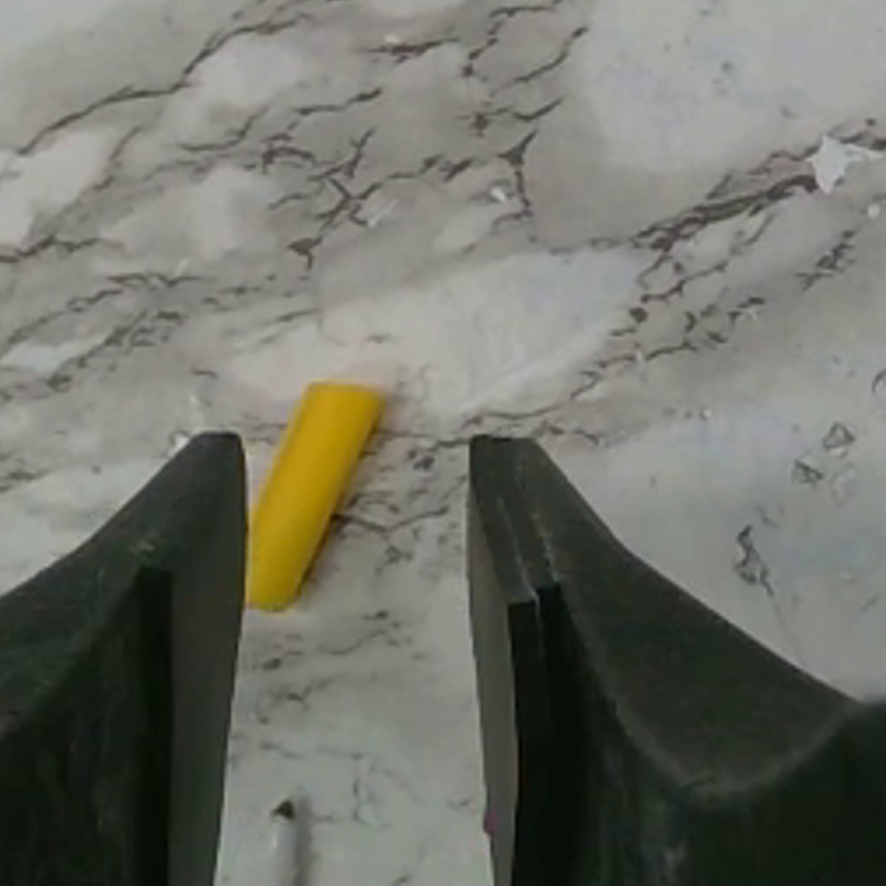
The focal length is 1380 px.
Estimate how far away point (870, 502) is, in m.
0.218
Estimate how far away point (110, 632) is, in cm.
9.1
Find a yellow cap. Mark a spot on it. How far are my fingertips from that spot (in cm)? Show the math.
Where the fingertips would meet: at (356, 463), depth ≈ 14.9 cm
Yellow cap: at (337, 411), depth ≈ 23.4 cm
Ahead = object depth - fingertip depth = 23.4 - 14.9 = 8.5 cm
Right of the fingertips ≈ -0.7 cm
Down from the fingertips ≈ 0.2 cm
Straight-line distance = √(ahead² + right² + down²) = √(8.5² + (-0.7)² + 0.2²) = 8.5 cm
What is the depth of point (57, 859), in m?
0.068
